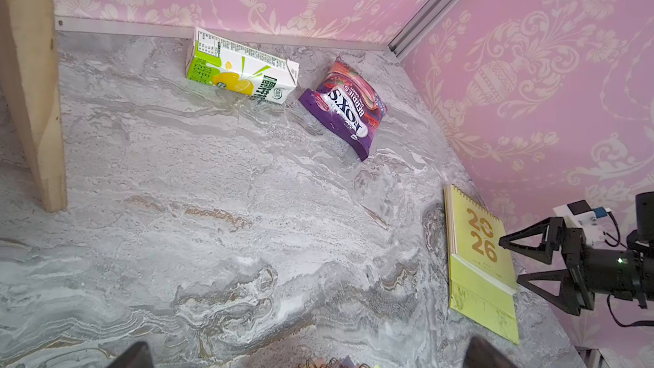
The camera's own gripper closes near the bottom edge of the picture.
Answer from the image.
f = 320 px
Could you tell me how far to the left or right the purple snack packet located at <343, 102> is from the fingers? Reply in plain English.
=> 5.0 cm to the right.
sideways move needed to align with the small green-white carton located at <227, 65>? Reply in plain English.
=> From here, 9.9 cm to the left.
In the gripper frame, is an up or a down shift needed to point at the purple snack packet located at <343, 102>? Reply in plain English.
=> You'd move down.
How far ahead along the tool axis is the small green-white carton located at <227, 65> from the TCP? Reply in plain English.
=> 33.1 cm in the pointing direction.
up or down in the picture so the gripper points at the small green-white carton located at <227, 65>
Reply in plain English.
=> Move up in the image.
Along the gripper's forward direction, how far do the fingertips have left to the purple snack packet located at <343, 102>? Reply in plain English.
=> 40.9 cm or so.
